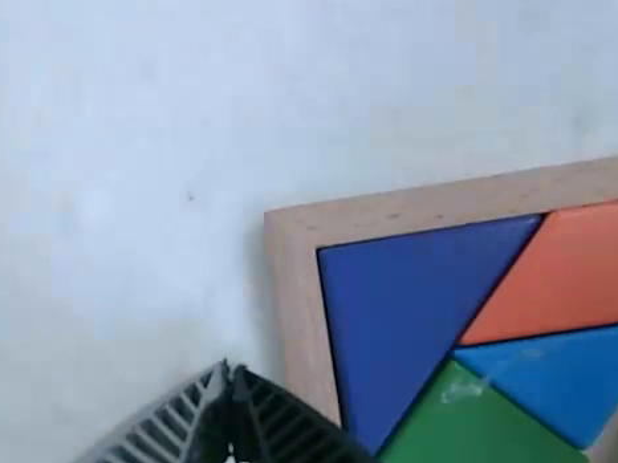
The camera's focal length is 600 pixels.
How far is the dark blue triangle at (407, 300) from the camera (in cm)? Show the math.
Actual span ≈ 3.4 cm
Edge pixels: (332, 246), (458, 336)
Span in the image = √((458 - 332)² + (336 - 246)²) = 155 px
Distance = focal length × actual span / span in the image = 600 × 3.4 / 155 = 13.2 cm
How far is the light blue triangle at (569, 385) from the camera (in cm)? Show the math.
Actual span ≈ 2.5 cm
Edge pixels: (562, 335), (579, 447)
Span in the image = √((579 - 562)² + (447 - 335)²) = 113 px
Distance = focal length × actual span / span in the image = 600 × 2.5 / 113 = 13.3 cm
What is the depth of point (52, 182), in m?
0.145
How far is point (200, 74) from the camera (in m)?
0.145
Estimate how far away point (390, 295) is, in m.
0.134
